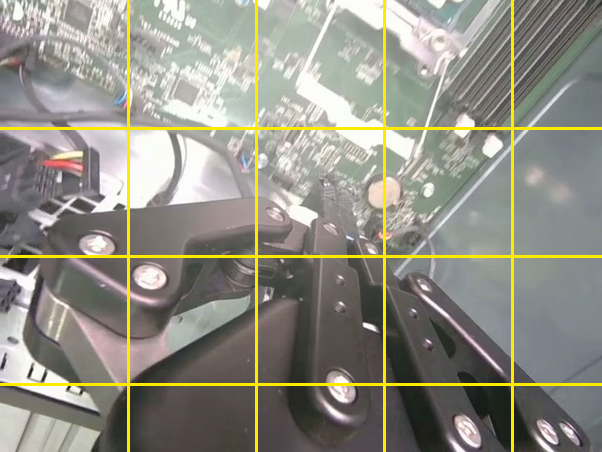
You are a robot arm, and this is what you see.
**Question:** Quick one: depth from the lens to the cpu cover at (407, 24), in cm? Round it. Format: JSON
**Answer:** {"result_cm": 17}

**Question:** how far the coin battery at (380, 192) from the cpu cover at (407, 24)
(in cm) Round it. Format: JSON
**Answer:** {"result_cm": 9}

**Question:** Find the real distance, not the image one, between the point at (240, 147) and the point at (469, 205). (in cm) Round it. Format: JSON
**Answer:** {"result_cm": 14}

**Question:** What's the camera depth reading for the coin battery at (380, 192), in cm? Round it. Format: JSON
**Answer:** {"result_cm": 22}

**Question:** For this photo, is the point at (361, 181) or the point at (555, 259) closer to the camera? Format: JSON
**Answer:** {"result": "point at (555, 259)"}

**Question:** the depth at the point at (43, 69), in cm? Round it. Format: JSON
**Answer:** {"result_cm": 20}

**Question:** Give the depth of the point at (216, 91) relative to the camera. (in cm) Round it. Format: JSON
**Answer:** {"result_cm": 19}

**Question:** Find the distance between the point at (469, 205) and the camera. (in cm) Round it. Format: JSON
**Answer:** {"result_cm": 22}

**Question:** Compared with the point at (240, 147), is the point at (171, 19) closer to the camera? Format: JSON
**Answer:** {"result": true}

